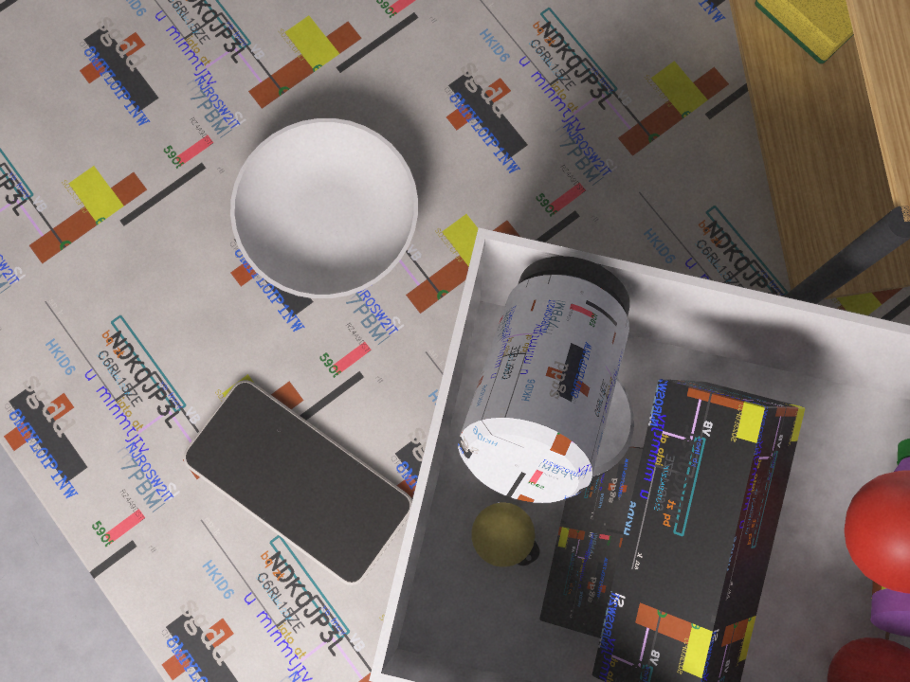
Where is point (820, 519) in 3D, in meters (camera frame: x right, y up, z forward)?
(0.254, -0.124, 0.800)

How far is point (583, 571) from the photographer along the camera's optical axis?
2.398 ft

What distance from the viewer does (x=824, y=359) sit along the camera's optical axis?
759mm

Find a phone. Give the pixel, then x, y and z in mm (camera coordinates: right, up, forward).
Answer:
(299, 482), at (-108, -99, 801)

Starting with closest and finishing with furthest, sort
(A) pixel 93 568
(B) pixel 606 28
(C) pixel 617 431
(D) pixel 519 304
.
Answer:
(D) pixel 519 304 < (C) pixel 617 431 < (A) pixel 93 568 < (B) pixel 606 28

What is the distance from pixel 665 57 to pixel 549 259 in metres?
0.282

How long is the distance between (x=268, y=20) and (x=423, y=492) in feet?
1.380

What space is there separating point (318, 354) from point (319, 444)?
6.6cm

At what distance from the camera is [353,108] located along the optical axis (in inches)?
33.84

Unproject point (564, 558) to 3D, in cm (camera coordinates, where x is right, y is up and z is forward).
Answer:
(7.1, -14.1, 74.9)

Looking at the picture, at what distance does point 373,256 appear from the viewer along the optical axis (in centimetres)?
83.1

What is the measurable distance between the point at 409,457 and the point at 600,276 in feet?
0.750

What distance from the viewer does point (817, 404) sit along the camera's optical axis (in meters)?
0.815

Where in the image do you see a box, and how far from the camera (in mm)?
[698, 535], 650 mm

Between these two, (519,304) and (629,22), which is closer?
(519,304)

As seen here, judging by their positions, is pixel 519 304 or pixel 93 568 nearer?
pixel 519 304

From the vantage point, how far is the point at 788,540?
79.8 centimetres

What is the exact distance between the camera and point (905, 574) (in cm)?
66.7

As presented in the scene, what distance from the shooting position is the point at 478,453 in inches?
23.96
